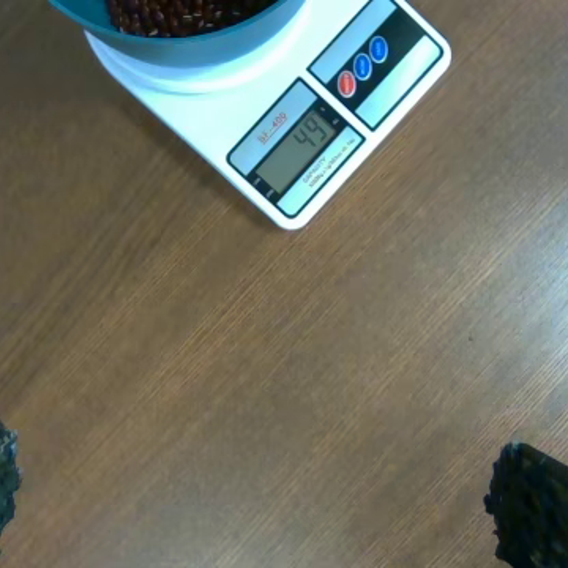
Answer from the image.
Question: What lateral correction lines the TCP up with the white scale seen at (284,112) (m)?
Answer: right 0.013 meters

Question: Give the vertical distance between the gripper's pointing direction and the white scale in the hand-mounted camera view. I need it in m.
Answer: up 0.030 meters

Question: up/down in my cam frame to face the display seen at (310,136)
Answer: up

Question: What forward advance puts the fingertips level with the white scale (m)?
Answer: 0.252 meters

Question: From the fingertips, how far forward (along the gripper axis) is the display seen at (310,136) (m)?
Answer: 0.248 meters

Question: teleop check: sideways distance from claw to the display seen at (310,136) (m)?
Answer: right 0.028 meters

